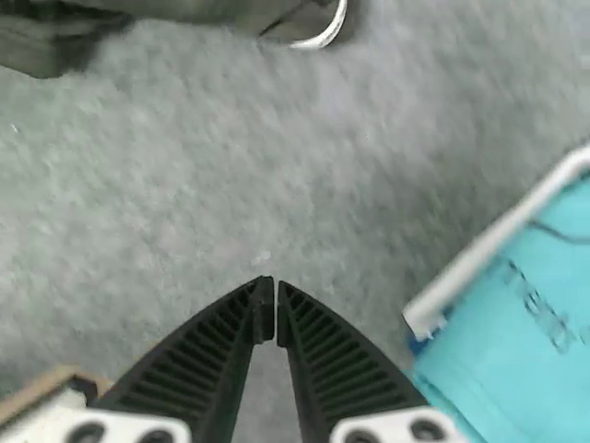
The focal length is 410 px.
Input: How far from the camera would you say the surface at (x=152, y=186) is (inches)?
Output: It's 8 inches away.
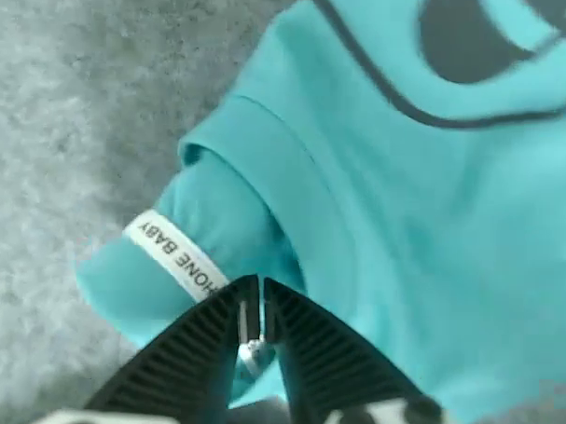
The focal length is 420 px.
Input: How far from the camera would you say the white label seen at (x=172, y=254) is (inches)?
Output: It's 5 inches away.
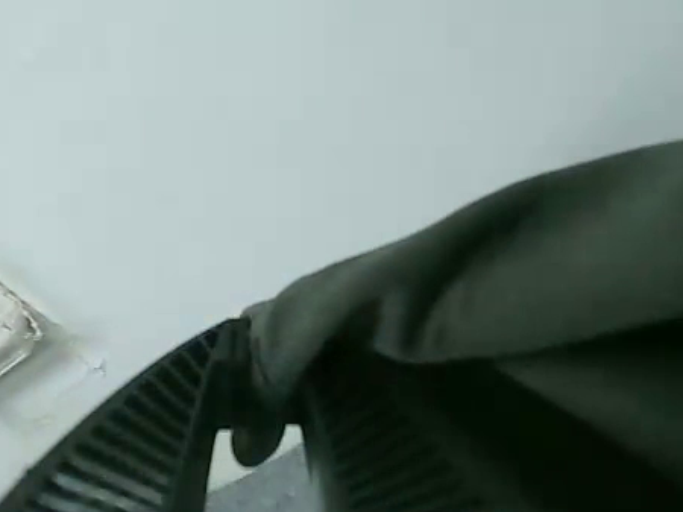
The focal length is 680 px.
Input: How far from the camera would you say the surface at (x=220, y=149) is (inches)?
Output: It's 21 inches away.
